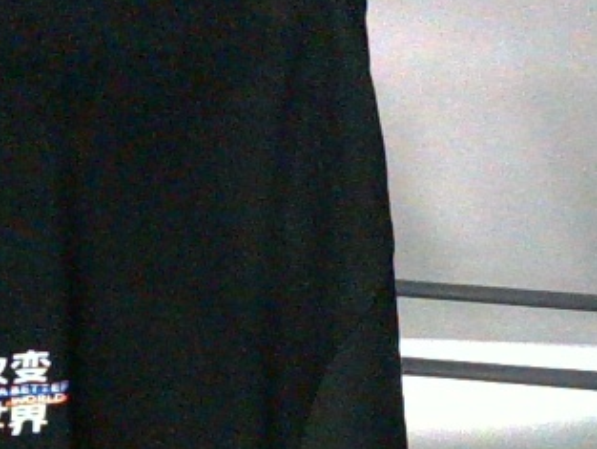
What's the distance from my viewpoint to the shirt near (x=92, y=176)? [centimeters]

25.7

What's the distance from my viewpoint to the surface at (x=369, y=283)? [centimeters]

29.5

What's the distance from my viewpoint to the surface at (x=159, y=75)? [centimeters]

25.0

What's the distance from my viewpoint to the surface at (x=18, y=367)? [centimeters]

27.1

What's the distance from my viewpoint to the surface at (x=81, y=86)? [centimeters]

24.4

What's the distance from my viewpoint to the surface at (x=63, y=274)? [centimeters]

26.5

